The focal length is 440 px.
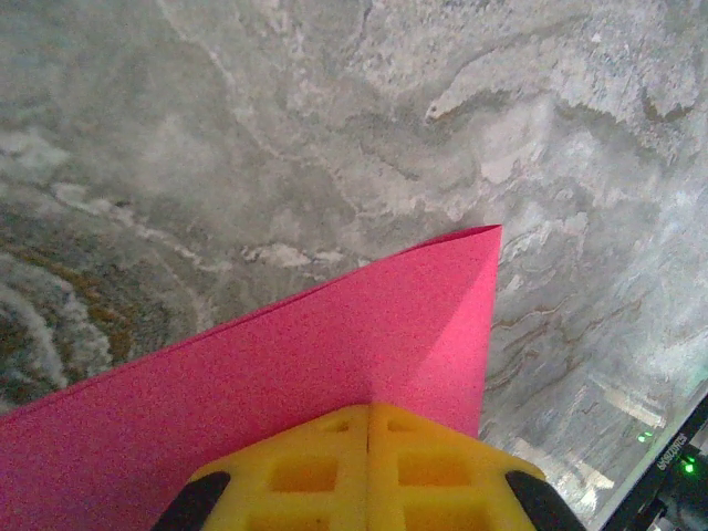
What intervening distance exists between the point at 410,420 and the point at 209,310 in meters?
0.043

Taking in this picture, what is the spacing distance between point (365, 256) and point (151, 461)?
46 mm

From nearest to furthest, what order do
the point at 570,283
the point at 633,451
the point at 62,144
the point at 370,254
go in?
the point at 62,144 → the point at 370,254 → the point at 570,283 → the point at 633,451

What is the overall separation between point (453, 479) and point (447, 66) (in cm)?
6.9

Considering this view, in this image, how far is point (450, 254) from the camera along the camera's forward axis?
0.291 feet

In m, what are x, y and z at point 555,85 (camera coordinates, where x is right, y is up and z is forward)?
(0.042, 0.039, 0.092)

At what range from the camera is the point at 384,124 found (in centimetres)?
6.9

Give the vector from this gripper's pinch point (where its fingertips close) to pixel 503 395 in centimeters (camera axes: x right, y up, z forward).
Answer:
(4.3, -0.4, 3.9)

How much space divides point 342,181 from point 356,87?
1.4 centimetres

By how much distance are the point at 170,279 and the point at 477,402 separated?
92 millimetres

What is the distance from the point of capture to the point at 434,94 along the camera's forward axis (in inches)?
2.87

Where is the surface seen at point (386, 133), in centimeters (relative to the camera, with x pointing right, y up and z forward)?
(0.4, 2.1, 7.0)

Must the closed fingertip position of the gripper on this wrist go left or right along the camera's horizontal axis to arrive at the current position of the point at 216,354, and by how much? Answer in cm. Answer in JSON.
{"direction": "left", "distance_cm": 2.3}

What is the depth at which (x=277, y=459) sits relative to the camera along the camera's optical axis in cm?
6.9

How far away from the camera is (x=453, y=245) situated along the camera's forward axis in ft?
0.288

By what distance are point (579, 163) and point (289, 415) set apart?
92 millimetres

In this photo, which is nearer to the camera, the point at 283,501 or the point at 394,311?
the point at 283,501

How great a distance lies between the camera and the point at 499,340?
118 millimetres

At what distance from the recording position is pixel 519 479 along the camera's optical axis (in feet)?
0.200

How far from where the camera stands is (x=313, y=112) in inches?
2.40

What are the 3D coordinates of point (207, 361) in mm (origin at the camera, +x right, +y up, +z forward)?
(-22, -14, 64)

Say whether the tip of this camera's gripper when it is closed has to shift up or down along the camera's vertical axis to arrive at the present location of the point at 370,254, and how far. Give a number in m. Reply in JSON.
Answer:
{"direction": "up", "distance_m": 0.037}

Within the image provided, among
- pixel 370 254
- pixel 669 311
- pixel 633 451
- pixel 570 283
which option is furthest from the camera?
pixel 633 451

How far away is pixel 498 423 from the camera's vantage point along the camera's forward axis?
137 millimetres

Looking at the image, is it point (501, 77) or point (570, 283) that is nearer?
point (501, 77)

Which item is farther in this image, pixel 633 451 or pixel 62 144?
pixel 633 451

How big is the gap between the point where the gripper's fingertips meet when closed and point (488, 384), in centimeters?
4.6
